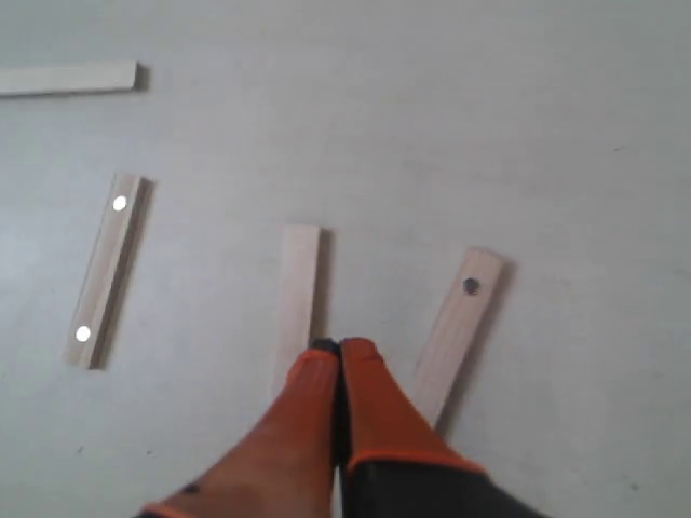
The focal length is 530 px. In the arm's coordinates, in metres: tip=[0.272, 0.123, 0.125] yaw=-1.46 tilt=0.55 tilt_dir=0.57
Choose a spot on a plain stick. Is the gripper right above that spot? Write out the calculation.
Plain stick: at (295, 297)
Where the gripper would land: (413, 340)
Offset right in the picture ≈ -0.060 m
Offset up in the picture ≈ 0.020 m
Picture right, in the arm's axes = (cos(yaw), sin(yaw)) = (cos(-1.46), sin(-1.46)) = (0.111, -0.994)
Picture up, in the arm's axes = (-sin(yaw), cos(yaw)) = (0.994, 0.111)
Move = offset right * picture right + offset up * picture up = -0.060 * (0.111, -0.994) + 0.020 * (0.994, 0.111) = (0.013, 0.062) m
Goal = tip + move = (0.272, 0.123) + (0.013, 0.062) = (0.285, 0.185) m
Distance to move = sqrt(0.013^2 + 0.062^2) = 0.063 m
Lined up (within 0.02 m)? 0.063 >= 0.02, so no
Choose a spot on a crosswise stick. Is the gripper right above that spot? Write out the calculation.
Crosswise stick: at (67, 78)
Where the gripper would land: (413, 340)
Offset right in the picture ≈ -0.213 m
Offset up in the picture ≈ 0.153 m
Picture right, in the arm's axes = (cos(yaw), sin(yaw)) = (cos(-1.46), sin(-1.46)) = (0.111, -0.994)
Picture up, in the arm's axes = (-sin(yaw), cos(yaw)) = (0.994, 0.111)
Move = offset right * picture right + offset up * picture up = -0.213 * (0.111, -0.994) + 0.153 * (0.994, 0.111) = (0.128, 0.229) m
Goal = tip + move = (0.272, 0.123) + (0.128, 0.229) = (0.400, 0.352) m
Distance to move = sqrt(0.128^2 + 0.229^2) = 0.262 m
Lined up (within 0.02 m)? 0.262 >= 0.02, so no
